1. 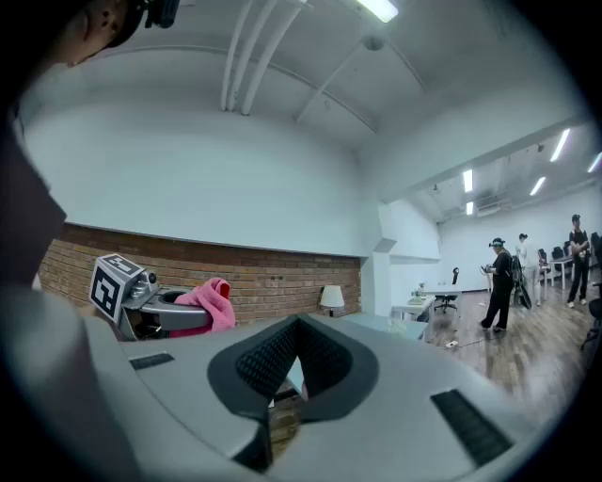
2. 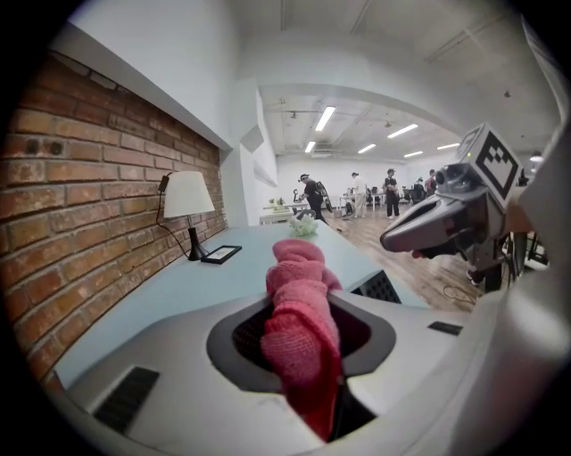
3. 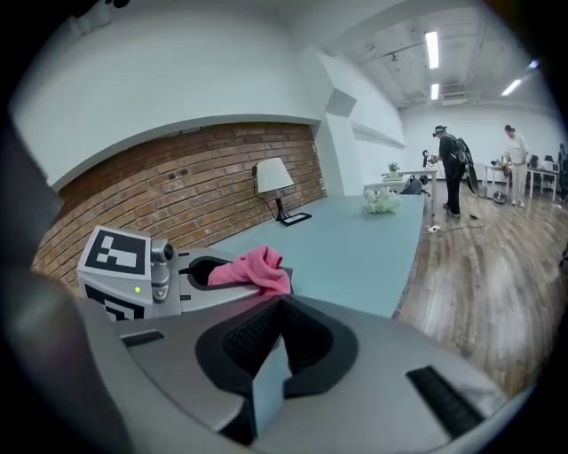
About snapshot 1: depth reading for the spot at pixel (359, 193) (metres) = 1.77
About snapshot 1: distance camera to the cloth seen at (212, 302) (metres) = 0.18
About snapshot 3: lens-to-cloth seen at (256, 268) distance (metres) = 0.15
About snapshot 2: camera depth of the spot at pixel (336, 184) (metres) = 4.95
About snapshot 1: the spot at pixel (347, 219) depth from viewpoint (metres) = 1.52
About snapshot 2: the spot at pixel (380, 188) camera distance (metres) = 4.86
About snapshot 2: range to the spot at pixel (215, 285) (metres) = 0.33
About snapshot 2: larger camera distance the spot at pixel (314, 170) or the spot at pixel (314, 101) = spot at pixel (314, 170)
